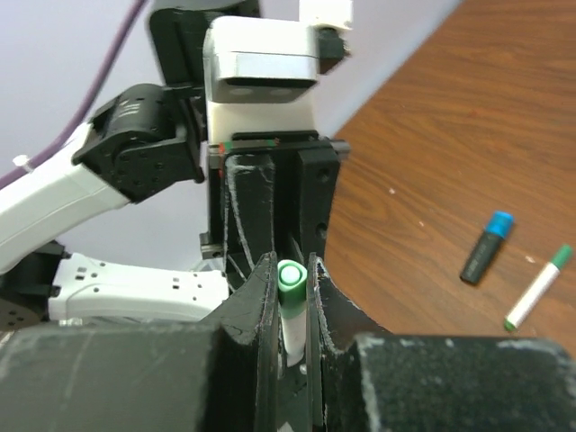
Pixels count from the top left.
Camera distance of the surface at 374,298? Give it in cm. About 49.9 cm.
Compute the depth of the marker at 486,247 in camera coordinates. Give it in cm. About 43.8 cm.
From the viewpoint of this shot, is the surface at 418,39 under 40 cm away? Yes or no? No.
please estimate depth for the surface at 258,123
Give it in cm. About 17.5 cm.
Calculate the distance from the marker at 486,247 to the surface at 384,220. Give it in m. About 0.156 m.
